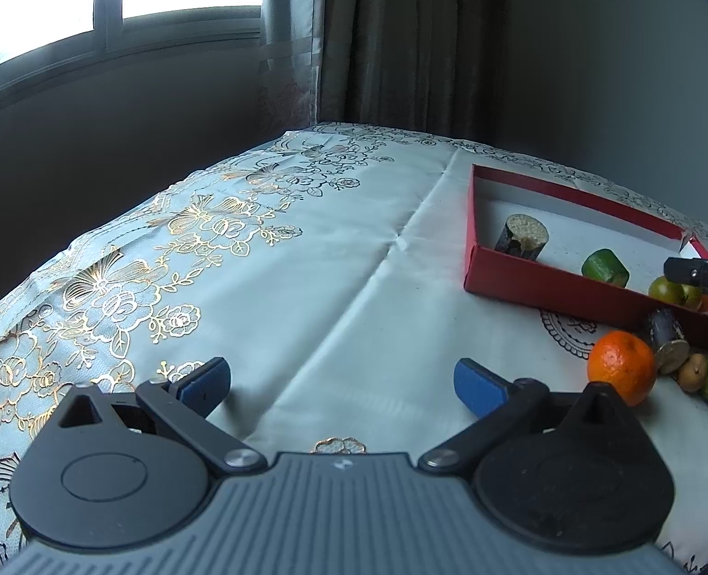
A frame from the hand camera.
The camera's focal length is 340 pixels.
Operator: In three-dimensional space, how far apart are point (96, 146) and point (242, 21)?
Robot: It comes to 43.4 centimetres.
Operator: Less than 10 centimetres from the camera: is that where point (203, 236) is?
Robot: No.
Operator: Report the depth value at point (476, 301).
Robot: It's 21.1 centimetres away.
